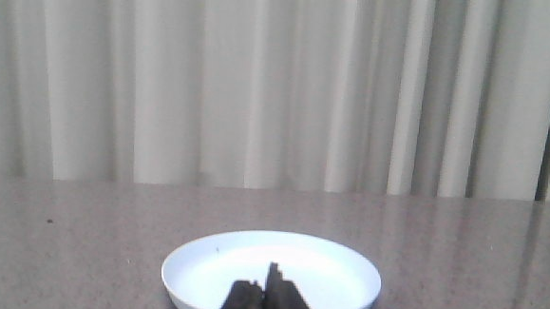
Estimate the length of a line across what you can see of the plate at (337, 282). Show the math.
Physical size ≈ 17.8 cm
Opposite edges: (161, 274), (380, 285)
Size in the image = √((380 - 161)² + (285 - 274)²) = 219 px
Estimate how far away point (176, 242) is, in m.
0.504
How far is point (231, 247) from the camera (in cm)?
47.0
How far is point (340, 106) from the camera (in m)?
0.717
